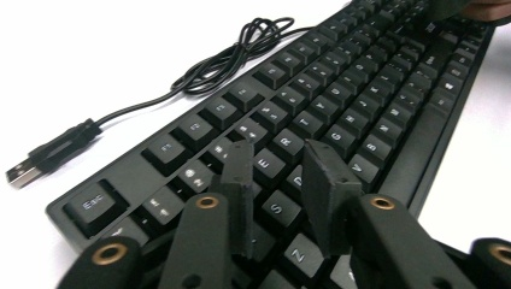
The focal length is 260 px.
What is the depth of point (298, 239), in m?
0.11
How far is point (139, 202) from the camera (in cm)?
11.2
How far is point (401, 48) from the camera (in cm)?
21.4
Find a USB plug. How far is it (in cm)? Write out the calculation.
Position in the image: (64, 147)
Opposite edges: (47, 144), (60, 164)
Size in the image = sqrt((60 - 47)**2 + (164 - 144)**2) = 24 px
Physical size ~ 1.2 cm
Depth = focal length * physical size / size in the image = 260 * 1.2 / 24 = 13.0 cm
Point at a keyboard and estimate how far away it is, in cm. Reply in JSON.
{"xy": [360, 88], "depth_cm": 17.9}
